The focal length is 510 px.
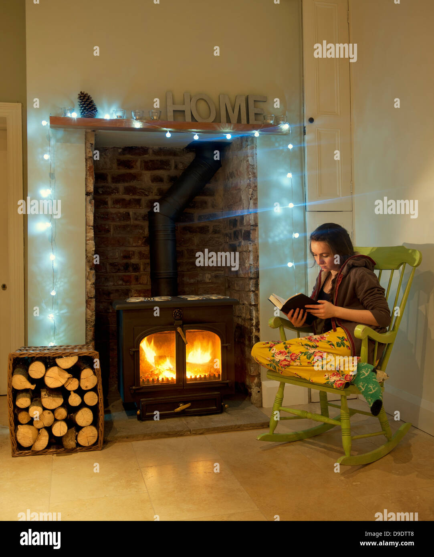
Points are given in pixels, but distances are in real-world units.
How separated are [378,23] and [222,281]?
86.9 inches

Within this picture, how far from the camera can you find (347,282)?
9.16 feet

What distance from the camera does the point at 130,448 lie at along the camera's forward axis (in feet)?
9.52

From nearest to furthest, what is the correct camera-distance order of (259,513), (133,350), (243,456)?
(259,513)
(243,456)
(133,350)

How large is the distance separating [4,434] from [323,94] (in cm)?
316

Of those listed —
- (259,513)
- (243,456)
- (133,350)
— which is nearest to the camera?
(259,513)

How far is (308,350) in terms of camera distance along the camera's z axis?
273cm

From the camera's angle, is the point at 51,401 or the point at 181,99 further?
the point at 181,99

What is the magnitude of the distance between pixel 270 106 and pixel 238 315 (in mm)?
1555

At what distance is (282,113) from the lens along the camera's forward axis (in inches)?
144

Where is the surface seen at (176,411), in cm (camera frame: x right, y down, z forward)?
(-26, 87, 333)

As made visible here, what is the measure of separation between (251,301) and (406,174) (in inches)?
52.3

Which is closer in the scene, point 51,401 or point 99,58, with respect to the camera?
point 51,401

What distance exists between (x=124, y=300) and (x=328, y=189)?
1.66 m

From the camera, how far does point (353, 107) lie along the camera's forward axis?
3762 mm

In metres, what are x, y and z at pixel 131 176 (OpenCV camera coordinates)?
(-0.69, -0.82, 4.09)

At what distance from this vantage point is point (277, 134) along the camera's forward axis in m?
3.60

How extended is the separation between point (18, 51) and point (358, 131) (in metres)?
2.47

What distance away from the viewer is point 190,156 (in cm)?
420

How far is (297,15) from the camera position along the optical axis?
3.71 meters

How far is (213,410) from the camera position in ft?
11.1

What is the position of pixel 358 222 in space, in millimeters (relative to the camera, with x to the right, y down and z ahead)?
(1042, -412, 3754)
